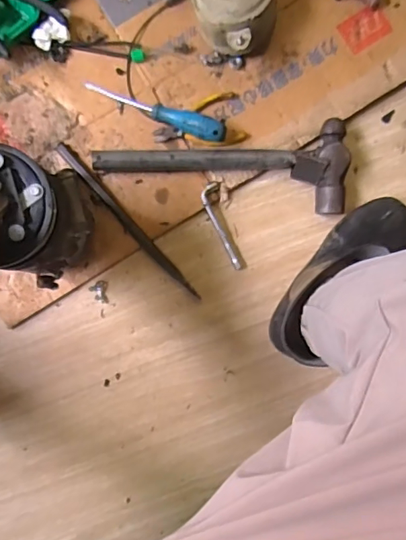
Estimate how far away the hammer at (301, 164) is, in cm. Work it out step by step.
Edges: (93, 166), (350, 166)
Real size parallel to the image plane ≈ 33.1 cm
Size in pixels = 350 − 93 = 257 px
Focal length ≈ 490 px
Depth = focal length × real size / size in pixels = 490 × 33.1 / 257 = 63.1 cm
